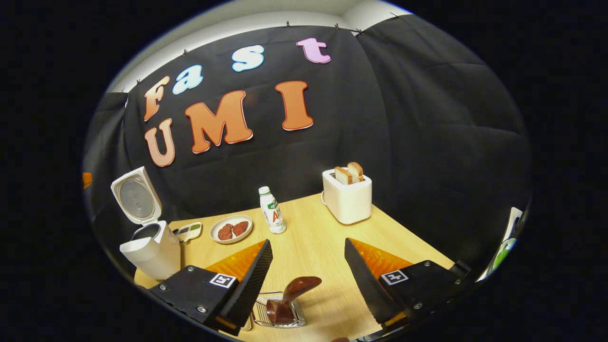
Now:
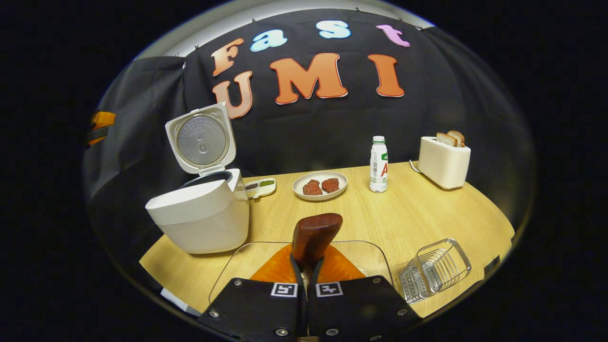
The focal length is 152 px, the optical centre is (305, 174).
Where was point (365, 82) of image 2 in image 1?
[273, 118]
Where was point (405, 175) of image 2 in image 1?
[311, 210]
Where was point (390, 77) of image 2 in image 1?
[297, 107]
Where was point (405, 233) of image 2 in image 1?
[286, 276]
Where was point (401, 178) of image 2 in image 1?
[305, 214]
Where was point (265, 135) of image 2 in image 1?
[190, 181]
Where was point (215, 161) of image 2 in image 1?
[149, 215]
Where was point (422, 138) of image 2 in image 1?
[323, 174]
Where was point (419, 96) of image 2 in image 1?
[332, 121]
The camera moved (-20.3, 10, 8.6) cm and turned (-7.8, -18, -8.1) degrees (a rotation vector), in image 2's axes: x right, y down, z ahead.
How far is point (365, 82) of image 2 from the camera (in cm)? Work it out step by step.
Same point in image 1: (273, 118)
Lens distortion: too large to triangulate
Estimated depth ≈ 57.5 cm
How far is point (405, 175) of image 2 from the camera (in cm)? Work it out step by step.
Same point in image 1: (311, 210)
Lens distortion: too large to triangulate
Estimated depth ≈ 51.3 cm
